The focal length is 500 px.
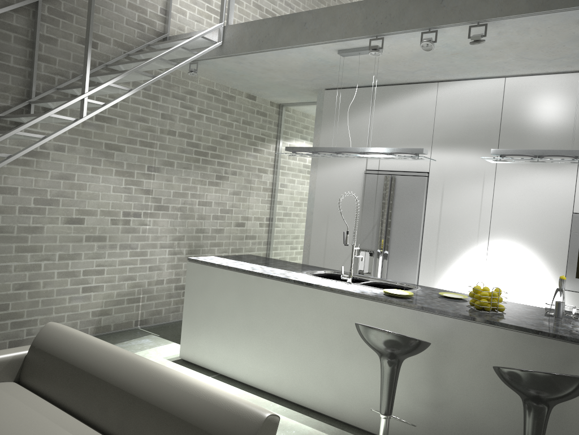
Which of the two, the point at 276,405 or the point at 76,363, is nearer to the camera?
the point at 76,363

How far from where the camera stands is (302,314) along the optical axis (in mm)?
3931

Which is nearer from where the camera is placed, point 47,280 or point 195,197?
point 47,280

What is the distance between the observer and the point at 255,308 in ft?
13.9

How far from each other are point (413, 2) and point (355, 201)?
246 centimetres

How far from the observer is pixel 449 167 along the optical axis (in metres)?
5.19

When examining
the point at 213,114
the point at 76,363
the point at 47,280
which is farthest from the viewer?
the point at 213,114

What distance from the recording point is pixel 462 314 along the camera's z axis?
3209 mm

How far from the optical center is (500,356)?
10.0ft

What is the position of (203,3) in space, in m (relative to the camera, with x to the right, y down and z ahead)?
(-1.04, -2.57, 6.03)

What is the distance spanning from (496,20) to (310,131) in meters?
3.69

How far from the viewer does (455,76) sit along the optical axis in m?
5.06

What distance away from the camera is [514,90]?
15.9 ft

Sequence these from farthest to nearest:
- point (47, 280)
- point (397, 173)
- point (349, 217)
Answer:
point (349, 217)
point (397, 173)
point (47, 280)

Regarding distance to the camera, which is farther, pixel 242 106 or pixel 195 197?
pixel 242 106

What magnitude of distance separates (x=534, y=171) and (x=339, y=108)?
231cm

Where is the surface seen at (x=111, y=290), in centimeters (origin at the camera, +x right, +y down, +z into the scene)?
(-191, 78, 538)

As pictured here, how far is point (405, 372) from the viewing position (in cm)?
341

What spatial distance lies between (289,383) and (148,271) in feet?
8.15

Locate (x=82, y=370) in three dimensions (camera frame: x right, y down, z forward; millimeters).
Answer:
(-1118, 824, 2712)

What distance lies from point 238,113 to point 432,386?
4.51m

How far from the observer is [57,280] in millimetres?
4887

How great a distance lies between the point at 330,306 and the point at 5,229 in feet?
9.72
